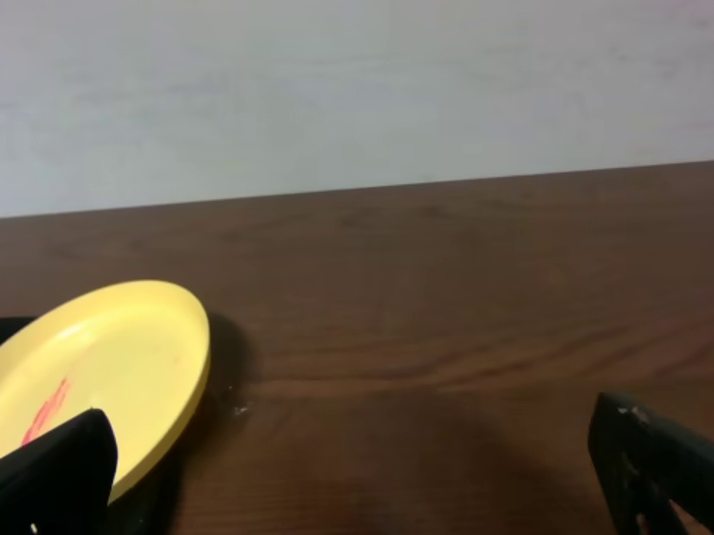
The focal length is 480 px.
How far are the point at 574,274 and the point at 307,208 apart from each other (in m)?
0.300

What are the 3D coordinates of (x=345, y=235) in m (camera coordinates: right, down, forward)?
(-0.012, -0.034, 0.515)

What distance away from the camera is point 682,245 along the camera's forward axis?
45.8 cm

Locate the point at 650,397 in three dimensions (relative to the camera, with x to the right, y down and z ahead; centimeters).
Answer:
(18.4, 8.2, 30.8)

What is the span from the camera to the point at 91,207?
1.998 ft

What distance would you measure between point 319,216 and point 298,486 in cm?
34.3

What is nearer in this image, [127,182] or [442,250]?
[442,250]

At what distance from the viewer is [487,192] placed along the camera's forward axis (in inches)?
23.07

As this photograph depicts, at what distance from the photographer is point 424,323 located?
0.383m

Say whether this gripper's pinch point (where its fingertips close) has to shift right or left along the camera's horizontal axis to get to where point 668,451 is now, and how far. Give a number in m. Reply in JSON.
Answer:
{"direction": "right", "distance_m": 0.051}

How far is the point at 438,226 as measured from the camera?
20.46 inches

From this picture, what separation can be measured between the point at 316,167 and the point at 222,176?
0.118 m

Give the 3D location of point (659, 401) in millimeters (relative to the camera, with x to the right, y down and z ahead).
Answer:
(188, 84, 305)

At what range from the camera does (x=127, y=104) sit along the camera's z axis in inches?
21.41

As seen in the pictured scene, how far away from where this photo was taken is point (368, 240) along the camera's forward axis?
0.503 meters

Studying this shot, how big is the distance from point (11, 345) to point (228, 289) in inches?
6.77

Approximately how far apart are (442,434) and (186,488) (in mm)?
152

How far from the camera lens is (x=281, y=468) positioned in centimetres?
27.7

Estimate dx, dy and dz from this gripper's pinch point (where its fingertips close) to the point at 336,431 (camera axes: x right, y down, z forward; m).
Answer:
(-0.009, 0.067, 0.203)

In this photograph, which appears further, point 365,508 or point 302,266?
point 302,266

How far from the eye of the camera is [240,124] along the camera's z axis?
0.564m

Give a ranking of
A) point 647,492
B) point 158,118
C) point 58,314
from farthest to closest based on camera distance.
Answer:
point 158,118 → point 58,314 → point 647,492

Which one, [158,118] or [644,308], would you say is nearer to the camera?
[644,308]

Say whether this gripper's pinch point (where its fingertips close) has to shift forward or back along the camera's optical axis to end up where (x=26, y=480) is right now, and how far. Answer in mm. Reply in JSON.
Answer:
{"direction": "back", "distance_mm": 26}

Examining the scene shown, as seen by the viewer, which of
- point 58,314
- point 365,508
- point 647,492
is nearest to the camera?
point 647,492

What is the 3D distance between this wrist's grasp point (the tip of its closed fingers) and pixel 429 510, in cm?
18.7

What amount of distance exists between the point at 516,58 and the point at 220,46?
0.329 m
